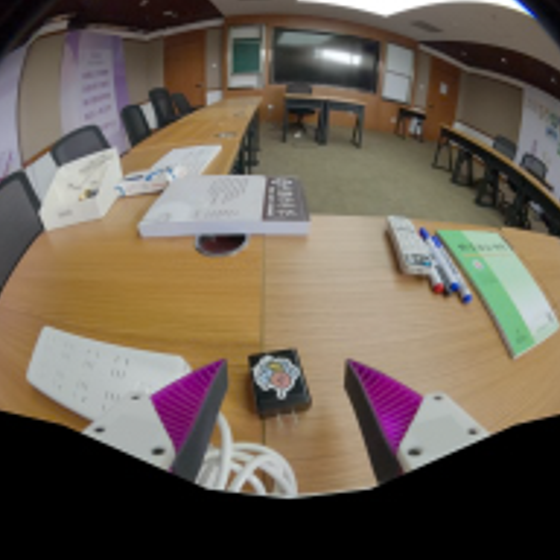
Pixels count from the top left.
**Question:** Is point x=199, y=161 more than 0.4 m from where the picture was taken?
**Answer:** Yep

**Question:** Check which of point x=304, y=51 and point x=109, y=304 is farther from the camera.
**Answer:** It would be point x=304, y=51.

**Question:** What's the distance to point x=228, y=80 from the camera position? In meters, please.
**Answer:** That's 3.93 m.

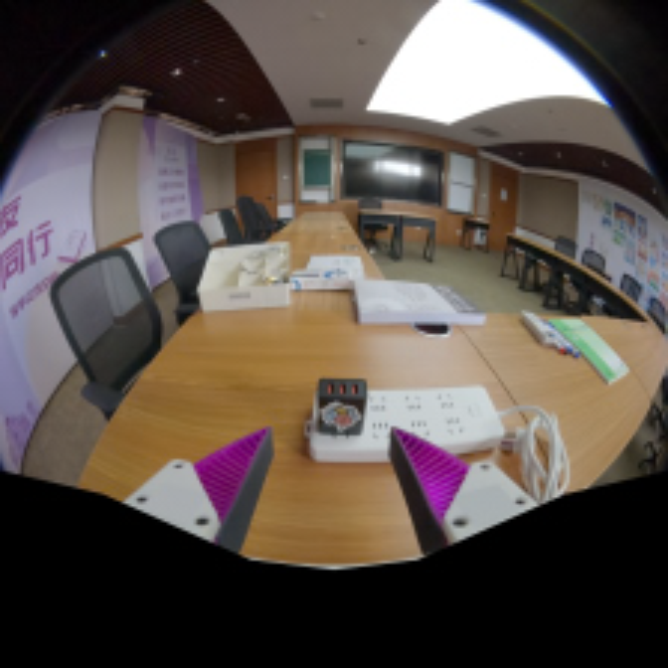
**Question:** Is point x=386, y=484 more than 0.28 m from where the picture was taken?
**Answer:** Nope

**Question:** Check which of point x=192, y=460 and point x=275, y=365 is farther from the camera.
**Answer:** It would be point x=275, y=365.

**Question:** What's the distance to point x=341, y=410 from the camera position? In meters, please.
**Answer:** That's 0.23 m.

